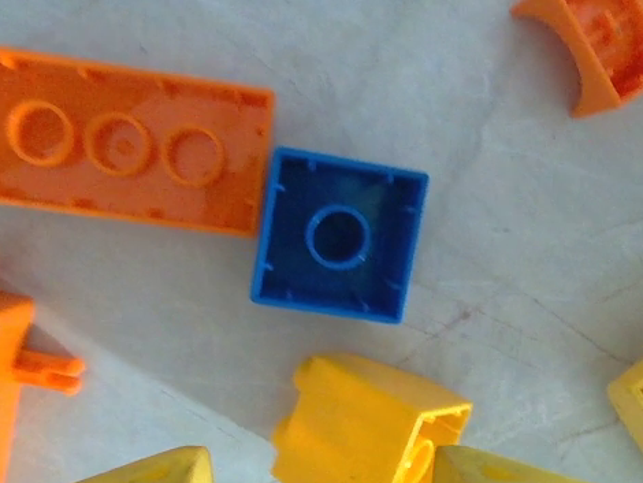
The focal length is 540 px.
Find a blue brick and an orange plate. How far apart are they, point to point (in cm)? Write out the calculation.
Blue brick: pixel (342, 216), depth ≈ 11.2 cm
Orange plate: pixel (62, 134), depth ≈ 11.3 cm
Offset in the image plane ≈ 6.2 cm
Depth offset = 11.3 - 11.2 = 0.1 cm
Straight-line distance = √(offset in the image plane² + depth offset²) = √(6.2² + 0.1²) = 6.2 cm
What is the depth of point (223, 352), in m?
0.134
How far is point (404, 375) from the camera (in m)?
0.133
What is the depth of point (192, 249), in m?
0.130
